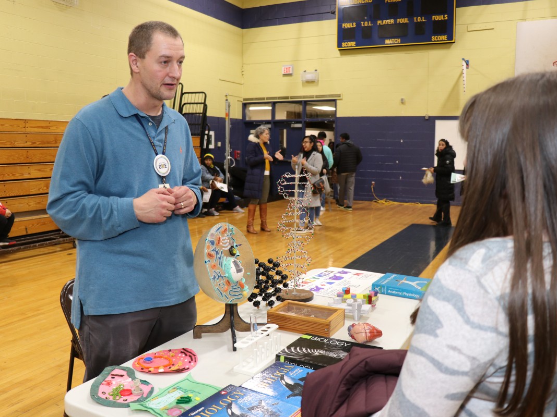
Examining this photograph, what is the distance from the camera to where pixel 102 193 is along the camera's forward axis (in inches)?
65.9

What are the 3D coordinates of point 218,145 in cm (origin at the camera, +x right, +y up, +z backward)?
(-147, 155, -1189)

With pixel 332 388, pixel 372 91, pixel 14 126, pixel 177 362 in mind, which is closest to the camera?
pixel 332 388

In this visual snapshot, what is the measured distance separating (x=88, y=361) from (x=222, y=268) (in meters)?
0.56

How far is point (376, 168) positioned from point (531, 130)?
37.7 feet

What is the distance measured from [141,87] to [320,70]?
1096 cm

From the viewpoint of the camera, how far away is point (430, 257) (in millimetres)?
6141

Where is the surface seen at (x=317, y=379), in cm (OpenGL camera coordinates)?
(8, -37, -105)

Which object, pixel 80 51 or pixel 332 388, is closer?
pixel 332 388

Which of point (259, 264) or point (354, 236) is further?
point (354, 236)

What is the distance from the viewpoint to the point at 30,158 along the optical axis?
7022 mm

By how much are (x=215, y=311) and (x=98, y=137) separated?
2675 mm

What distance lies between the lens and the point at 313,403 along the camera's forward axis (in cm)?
100

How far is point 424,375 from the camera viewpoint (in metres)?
0.65

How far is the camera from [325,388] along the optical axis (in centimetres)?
101

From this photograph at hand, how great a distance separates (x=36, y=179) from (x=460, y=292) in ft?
24.9

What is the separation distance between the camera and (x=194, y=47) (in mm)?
11003

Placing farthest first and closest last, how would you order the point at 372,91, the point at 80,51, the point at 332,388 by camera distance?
1. the point at 372,91
2. the point at 80,51
3. the point at 332,388

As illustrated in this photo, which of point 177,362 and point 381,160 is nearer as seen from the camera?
point 177,362

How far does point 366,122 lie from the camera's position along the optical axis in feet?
38.7

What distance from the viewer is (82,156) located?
1.58 meters

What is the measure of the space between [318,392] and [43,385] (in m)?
2.47

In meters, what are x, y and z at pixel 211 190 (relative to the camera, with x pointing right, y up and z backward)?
(-1.29, 0.35, -9.35)
